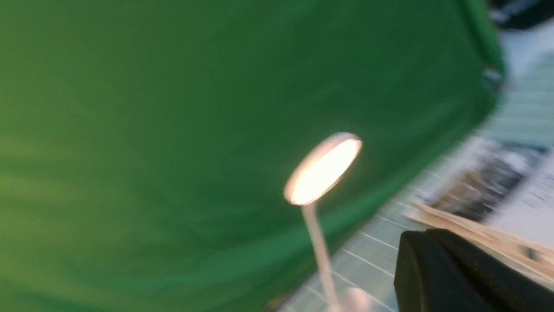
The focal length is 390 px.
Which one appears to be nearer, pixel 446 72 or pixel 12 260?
pixel 12 260

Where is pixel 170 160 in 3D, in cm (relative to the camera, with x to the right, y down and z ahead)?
(-13.8, 0.0, 50.0)

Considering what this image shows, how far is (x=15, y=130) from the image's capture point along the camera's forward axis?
1.348 ft

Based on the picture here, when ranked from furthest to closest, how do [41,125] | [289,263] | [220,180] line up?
[289,263], [220,180], [41,125]

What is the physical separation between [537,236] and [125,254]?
540mm

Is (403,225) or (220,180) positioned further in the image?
(403,225)

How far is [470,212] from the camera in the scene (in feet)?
2.011

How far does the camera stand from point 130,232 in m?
0.512

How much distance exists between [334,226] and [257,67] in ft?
1.176

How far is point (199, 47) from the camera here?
0.467 meters

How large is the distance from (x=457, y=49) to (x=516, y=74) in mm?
371

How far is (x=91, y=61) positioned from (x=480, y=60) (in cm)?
71.1

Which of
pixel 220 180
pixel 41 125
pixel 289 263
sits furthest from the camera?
pixel 289 263

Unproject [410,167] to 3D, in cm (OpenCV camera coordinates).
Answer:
(26.8, 1.4, 79.8)

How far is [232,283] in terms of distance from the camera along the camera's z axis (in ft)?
2.060

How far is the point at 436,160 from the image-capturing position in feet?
2.725

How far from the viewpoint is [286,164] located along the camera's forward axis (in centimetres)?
60.0

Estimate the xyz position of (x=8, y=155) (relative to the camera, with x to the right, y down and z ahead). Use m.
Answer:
(-0.287, -0.005, 0.417)

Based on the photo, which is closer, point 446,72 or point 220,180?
point 220,180

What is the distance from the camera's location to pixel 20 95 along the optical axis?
401 millimetres

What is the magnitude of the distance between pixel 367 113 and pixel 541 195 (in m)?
0.279

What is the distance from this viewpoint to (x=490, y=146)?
81.3 cm

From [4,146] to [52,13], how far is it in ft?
0.482
